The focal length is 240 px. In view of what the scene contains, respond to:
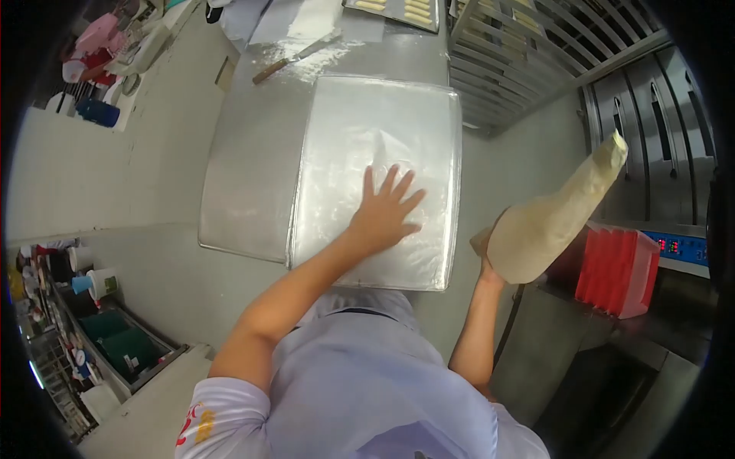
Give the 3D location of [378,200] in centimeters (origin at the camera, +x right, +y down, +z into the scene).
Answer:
(2.2, -6.0, 43.4)

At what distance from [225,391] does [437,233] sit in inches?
17.78

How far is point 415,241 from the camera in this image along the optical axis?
0.47 m

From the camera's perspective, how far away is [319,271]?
0.36 m

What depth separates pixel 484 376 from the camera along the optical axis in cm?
34.2

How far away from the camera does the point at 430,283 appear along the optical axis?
475mm

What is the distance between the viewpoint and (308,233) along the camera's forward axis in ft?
1.50

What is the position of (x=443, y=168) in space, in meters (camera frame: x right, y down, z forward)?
(0.162, -0.135, 0.466)

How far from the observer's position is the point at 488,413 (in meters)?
0.19

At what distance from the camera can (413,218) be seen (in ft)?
1.53

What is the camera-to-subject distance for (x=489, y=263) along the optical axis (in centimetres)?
38.8

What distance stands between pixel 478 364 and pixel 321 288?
12.74 inches

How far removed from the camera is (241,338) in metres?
0.26

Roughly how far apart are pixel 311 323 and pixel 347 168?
0.31 m

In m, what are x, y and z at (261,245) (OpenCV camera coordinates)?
(-0.297, 0.038, 0.624)

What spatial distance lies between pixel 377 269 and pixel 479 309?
0.22 meters
